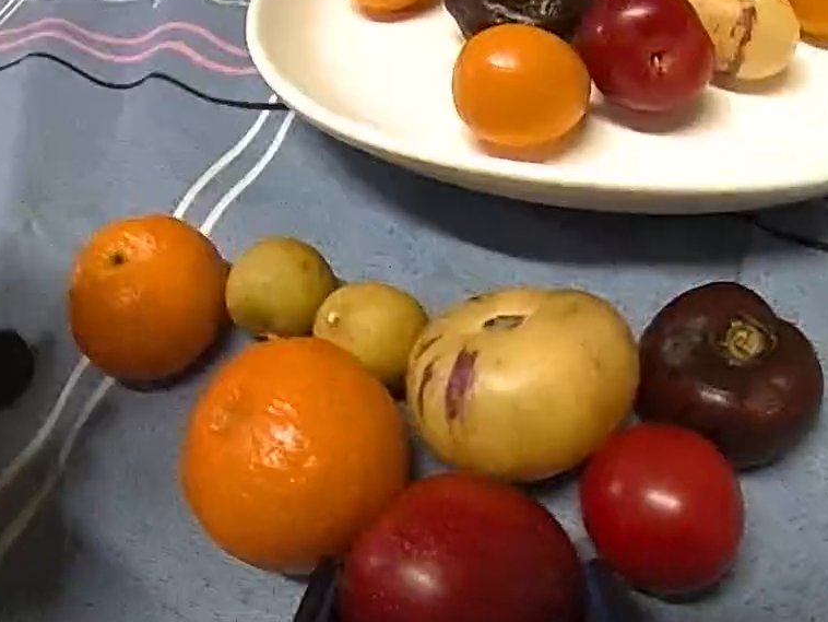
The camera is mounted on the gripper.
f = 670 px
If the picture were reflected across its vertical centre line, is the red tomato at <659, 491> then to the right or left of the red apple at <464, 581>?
left
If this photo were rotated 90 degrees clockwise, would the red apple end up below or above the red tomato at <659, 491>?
above
